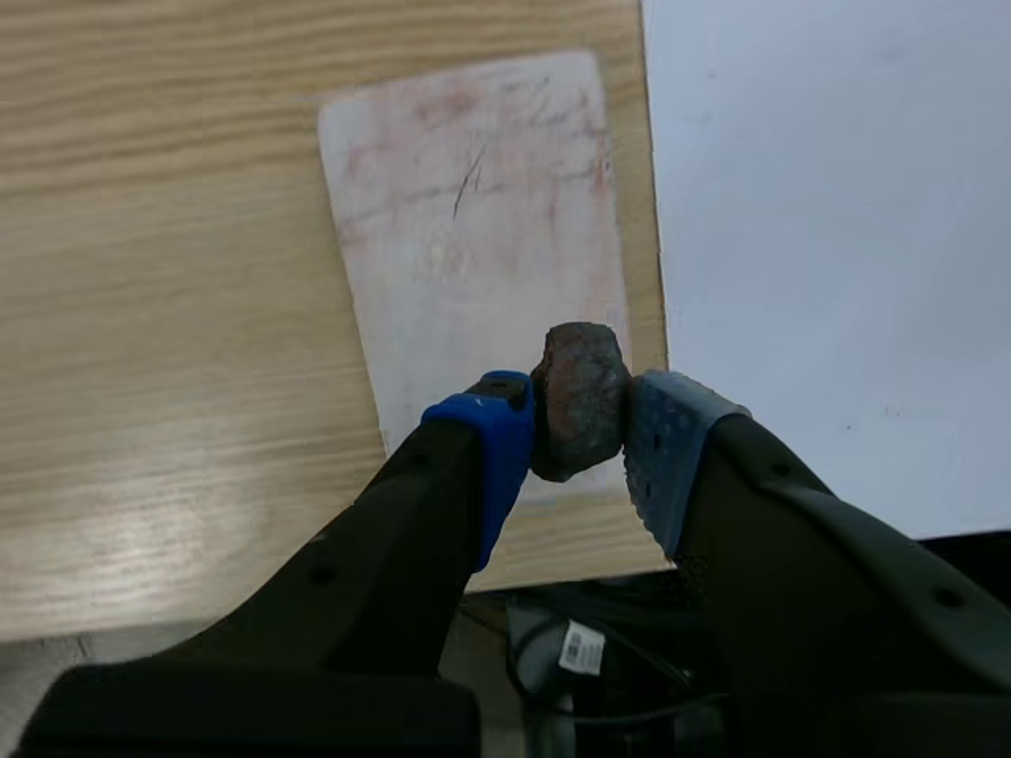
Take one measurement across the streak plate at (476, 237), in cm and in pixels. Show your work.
Physical span ~ 6.4 cm
Edge pixels: (348, 275), (616, 223)
Span in pixels = sqrt((616 - 348)**2 + (275 - 223)**2) = 273 px
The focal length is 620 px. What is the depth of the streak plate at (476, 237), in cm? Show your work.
Distance from the camera = focal length * physical span / span in pixels = 620 * 6.4 / 273 = 14.5 cm
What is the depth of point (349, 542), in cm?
8.2
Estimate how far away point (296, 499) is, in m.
0.172
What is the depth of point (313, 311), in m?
0.159
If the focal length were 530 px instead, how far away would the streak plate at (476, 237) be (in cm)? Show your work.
Distance from the camera = focal length * physical span / span in pixels = 530 * 6.4 / 273 = 12.4 cm
